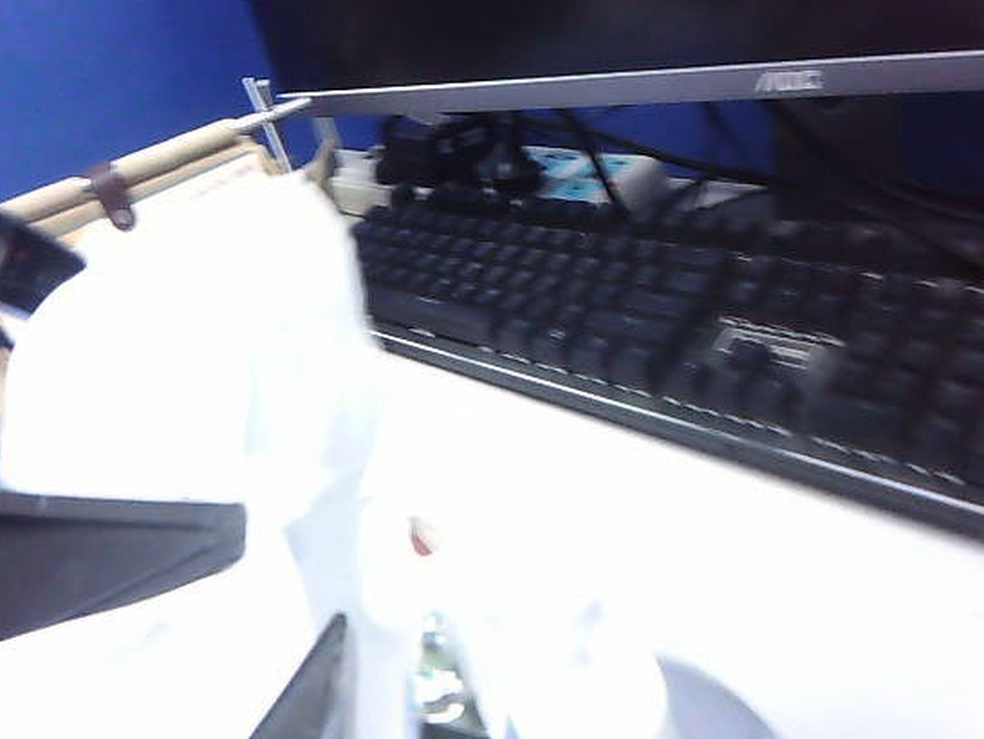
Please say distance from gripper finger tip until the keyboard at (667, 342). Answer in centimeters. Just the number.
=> 30.1
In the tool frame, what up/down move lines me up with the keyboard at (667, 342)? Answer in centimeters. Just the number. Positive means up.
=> -13.1
